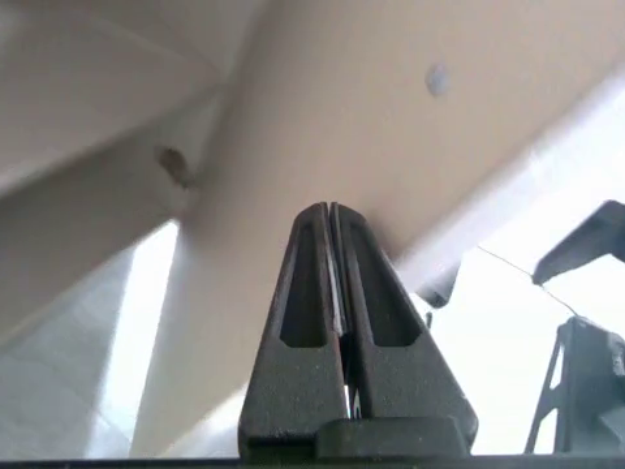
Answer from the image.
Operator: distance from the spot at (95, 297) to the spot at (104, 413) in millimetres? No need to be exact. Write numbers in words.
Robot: One hundred eighty-three millimetres
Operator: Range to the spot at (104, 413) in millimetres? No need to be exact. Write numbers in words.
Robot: Six hundred thirteen millimetres
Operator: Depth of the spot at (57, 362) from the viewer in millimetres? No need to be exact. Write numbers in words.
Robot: Six hundred seven millimetres
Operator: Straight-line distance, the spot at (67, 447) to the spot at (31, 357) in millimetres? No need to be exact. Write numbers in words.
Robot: One hundred thirty-seven millimetres
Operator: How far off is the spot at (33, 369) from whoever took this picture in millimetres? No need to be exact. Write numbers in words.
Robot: Five hundred eighty-seven millimetres
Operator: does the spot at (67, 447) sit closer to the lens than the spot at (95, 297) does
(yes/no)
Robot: Yes
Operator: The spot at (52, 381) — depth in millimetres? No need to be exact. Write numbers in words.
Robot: Five hundred ninety-three millimetres
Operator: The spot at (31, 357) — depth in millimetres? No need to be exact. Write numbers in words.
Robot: Five hundred ninety-two millimetres
